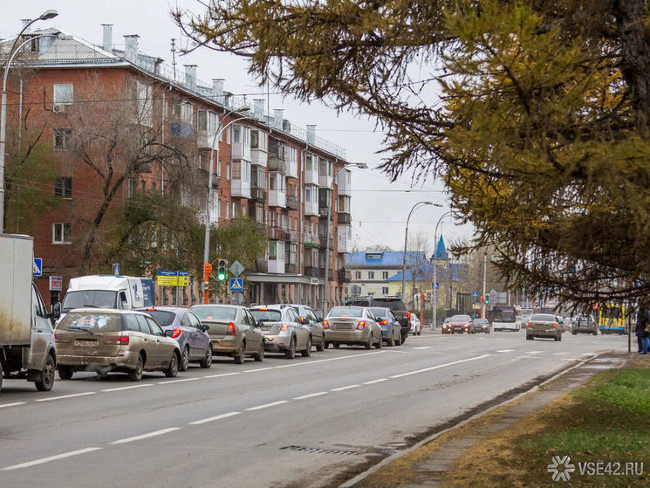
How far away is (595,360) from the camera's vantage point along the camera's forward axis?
1363 inches

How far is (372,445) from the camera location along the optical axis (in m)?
12.9

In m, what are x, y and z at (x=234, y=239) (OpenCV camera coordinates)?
(-4.88, -0.23, 59.69)

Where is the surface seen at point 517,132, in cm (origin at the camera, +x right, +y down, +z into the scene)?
(142, -82, 816)

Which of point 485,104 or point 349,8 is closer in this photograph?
point 485,104

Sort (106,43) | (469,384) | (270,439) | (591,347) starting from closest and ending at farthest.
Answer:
(270,439) < (469,384) < (591,347) < (106,43)

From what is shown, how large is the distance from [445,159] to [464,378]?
53.0ft

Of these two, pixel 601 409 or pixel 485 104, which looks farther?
pixel 601 409

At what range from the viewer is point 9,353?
18.4 metres

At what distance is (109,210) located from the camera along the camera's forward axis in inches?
2193

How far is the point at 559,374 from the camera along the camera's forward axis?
28.2 metres

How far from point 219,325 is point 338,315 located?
13.3 metres

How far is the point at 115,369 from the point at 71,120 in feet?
105

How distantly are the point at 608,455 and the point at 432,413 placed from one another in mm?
6812

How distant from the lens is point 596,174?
7898 millimetres

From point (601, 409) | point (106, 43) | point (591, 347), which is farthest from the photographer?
point (106, 43)

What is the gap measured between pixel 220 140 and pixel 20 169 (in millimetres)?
23306

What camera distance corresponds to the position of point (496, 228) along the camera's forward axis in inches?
484

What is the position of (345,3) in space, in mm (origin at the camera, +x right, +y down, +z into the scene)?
(185, -2214, 10234)

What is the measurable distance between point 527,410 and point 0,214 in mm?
20826

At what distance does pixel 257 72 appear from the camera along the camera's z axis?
1062 cm

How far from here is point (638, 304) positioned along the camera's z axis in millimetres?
13100

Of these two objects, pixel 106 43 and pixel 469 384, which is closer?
pixel 469 384
